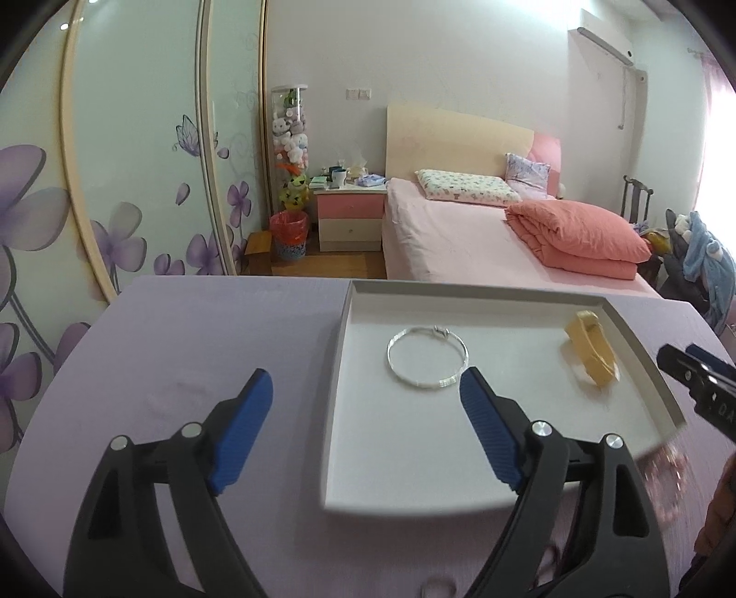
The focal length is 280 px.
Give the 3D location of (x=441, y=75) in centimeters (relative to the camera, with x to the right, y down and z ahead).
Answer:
(53.7, -161.5, 149.7)

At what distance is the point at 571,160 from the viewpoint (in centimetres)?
179.3

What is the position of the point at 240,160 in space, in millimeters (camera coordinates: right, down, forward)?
(-756, -838, 1422)

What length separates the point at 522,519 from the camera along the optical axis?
1.56 inches

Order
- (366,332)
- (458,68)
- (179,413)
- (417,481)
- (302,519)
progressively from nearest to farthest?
1. (302,519)
2. (417,481)
3. (179,413)
4. (366,332)
5. (458,68)

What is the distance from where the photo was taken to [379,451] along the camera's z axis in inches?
6.65

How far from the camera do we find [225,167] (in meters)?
1.243

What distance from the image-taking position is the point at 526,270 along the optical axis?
0.992 metres

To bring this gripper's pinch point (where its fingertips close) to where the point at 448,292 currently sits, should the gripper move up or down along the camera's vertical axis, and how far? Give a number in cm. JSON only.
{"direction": "up", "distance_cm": 4.2}

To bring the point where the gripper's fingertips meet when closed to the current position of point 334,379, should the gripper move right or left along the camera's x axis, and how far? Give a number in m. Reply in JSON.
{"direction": "left", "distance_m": 0.022}

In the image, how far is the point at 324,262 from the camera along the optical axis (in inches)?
71.61

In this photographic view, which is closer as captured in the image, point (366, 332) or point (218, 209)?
point (366, 332)

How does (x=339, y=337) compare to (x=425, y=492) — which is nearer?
(x=425, y=492)

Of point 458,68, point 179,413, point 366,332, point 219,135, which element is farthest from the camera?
point 458,68

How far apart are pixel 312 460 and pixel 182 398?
0.403 feet

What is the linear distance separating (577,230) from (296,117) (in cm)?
171.5

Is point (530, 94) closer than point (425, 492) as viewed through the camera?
No

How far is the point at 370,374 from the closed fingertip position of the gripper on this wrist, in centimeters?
9.5

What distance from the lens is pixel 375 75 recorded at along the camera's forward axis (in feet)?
4.973

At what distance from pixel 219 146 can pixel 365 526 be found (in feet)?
5.097

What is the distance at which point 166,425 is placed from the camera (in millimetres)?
165

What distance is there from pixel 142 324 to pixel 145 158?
2.678ft

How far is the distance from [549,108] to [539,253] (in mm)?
1623

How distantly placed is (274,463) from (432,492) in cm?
10.4

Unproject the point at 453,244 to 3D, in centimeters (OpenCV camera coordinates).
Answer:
(35.9, -23.2, 112.4)

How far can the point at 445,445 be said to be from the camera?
171mm

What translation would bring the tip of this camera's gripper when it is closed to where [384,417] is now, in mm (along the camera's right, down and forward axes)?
(13, 49, 60)
